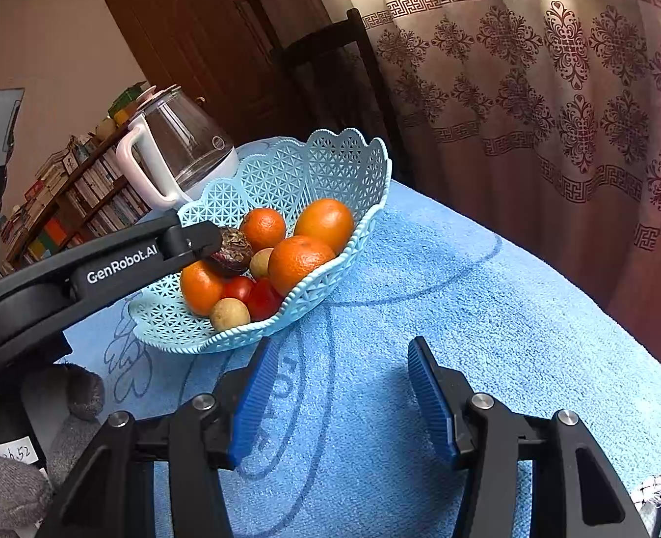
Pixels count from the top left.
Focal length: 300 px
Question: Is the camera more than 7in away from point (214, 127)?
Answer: yep

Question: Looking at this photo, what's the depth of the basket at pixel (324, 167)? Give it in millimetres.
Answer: about 254mm

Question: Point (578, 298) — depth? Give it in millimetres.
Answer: about 112mm

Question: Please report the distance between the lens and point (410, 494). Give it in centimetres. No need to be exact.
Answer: about 8cm

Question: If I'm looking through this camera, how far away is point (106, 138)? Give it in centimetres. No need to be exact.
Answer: about 123cm

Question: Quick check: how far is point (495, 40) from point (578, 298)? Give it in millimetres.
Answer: about 672mm

